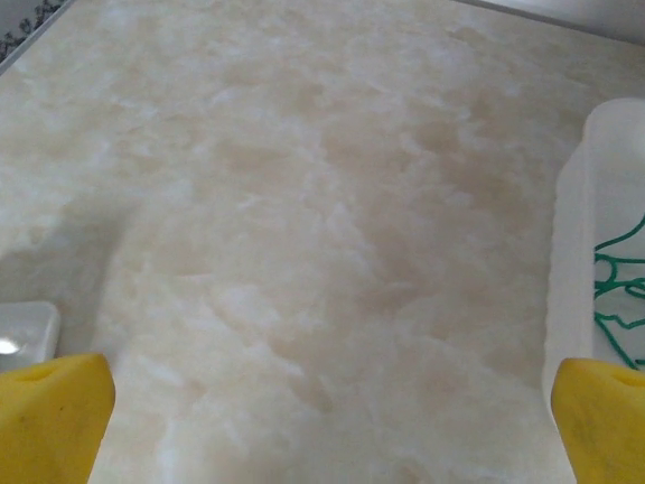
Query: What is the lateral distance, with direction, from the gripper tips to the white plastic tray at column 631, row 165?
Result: Roughly 233 millimetres to the right for the white plastic tray at column 631, row 165.
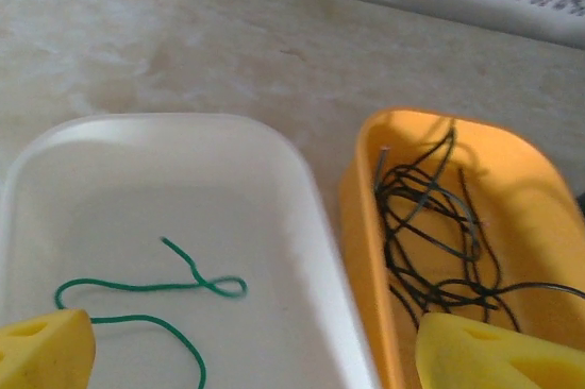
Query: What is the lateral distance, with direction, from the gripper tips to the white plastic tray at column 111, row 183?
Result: Roughly 94 millimetres to the left for the white plastic tray at column 111, row 183.
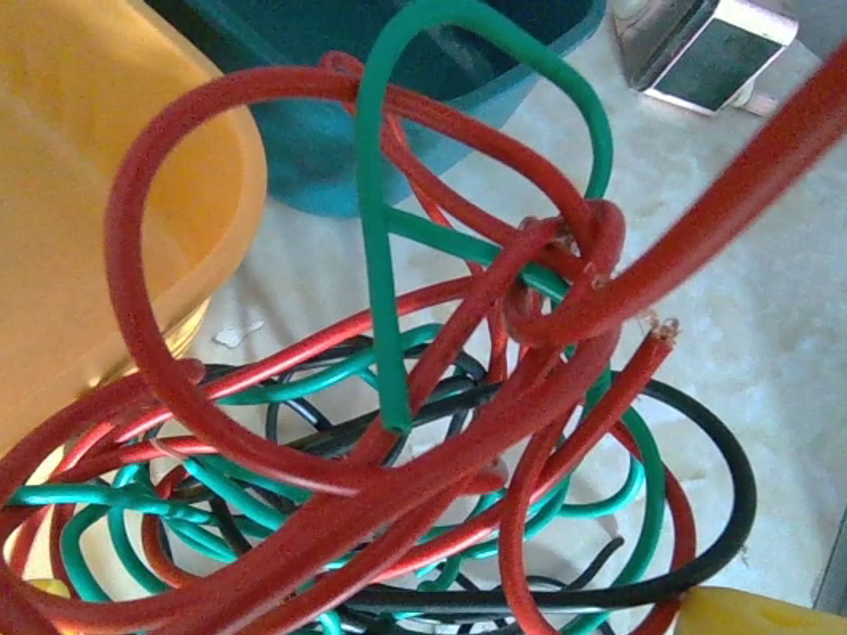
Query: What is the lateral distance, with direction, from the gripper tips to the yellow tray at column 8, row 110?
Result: Roughly 119 millimetres to the left for the yellow tray at column 8, row 110.
